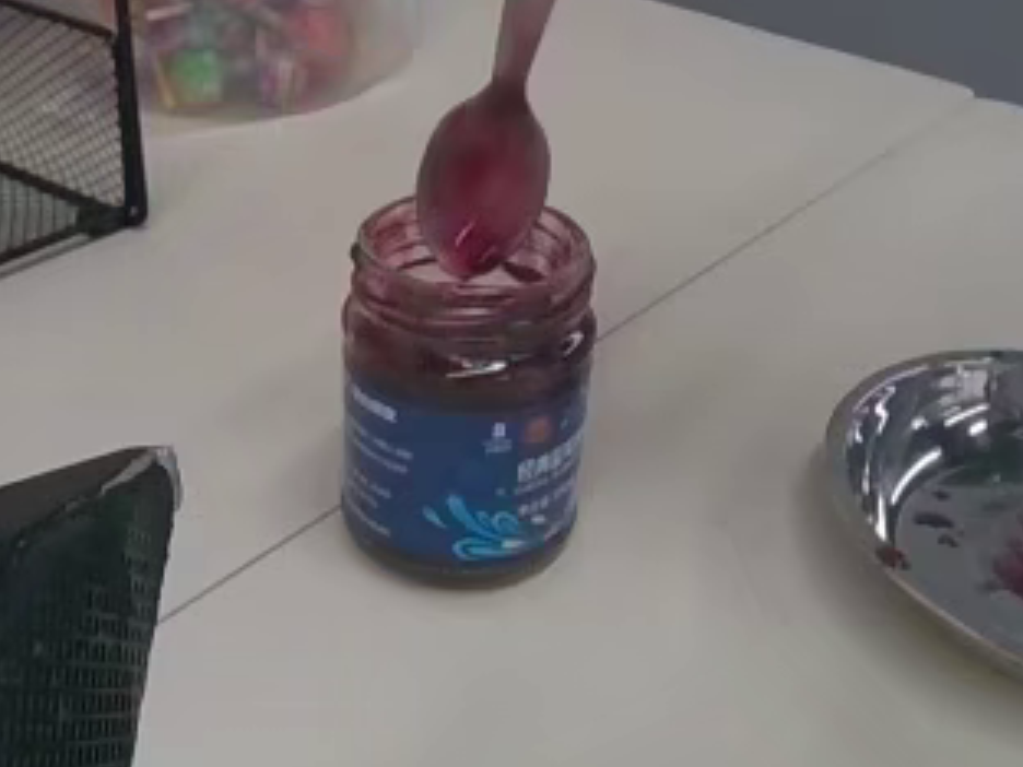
The jam at pixel <470, 394> has a width of 5.3 cm.
The z-distance from the camera to the spoon at pixel <496, 122> is 26.8 cm.
